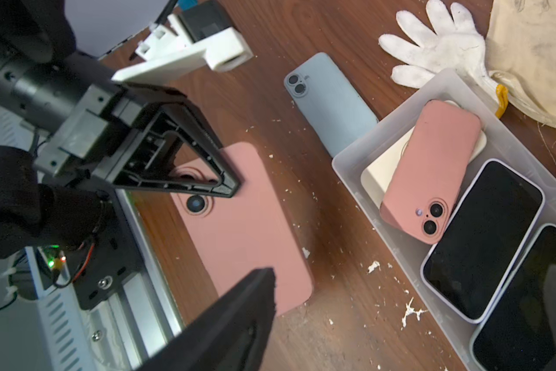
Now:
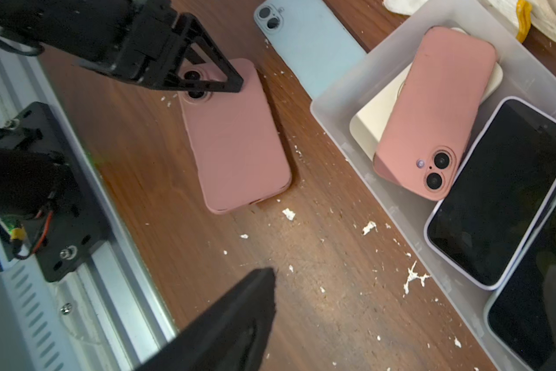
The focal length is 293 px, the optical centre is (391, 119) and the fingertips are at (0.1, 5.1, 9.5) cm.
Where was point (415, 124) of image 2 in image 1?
[416, 179]
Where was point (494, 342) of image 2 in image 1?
[478, 370]
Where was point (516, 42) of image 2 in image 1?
[495, 118]
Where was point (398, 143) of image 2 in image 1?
[401, 194]
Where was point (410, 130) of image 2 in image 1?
[411, 183]
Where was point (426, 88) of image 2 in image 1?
[425, 149]
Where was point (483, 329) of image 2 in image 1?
[469, 358]
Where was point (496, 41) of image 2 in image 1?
[480, 114]
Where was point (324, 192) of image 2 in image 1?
[336, 234]
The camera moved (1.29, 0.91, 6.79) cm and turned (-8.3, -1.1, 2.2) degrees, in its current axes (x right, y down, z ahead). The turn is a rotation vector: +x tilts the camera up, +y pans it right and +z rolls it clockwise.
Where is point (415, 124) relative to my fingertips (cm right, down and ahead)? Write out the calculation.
In image 1: (416, 179)
Lens distortion: small, but non-square pixels can throw off triangulation
Estimated depth ≈ 28.2 cm
Right of the camera = (x - centre x) · depth / focal length = (415 - 391) · 28.2 / 293 = 2.3 cm
Down from the camera = (y - centre y) · depth / focal length = (124 - 119) · 28.2 / 293 = 0.5 cm
From the fingertips = (right, down, depth) - fingertips = (2.3, 0.5, 28.2) - (0.1, 5.1, 9.5) = (2.2, -4.6, 18.7) cm
Would closing now pinch that exact spot? no
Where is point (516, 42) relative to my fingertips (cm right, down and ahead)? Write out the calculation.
In image 1: (495, 118)
Lens distortion: small, but non-square pixels can throw off triangulation
Estimated depth ≈ 26.3 cm
Right of the camera ≈ 11.2 cm
Down from the camera ≈ -6.4 cm
From the fingertips = (right, down, depth) - fingertips = (11.2, -6.4, 26.3) - (0.1, 5.1, 9.5) = (11.1, -11.5, 16.8) cm
Would closing now pinch that exact spot? no
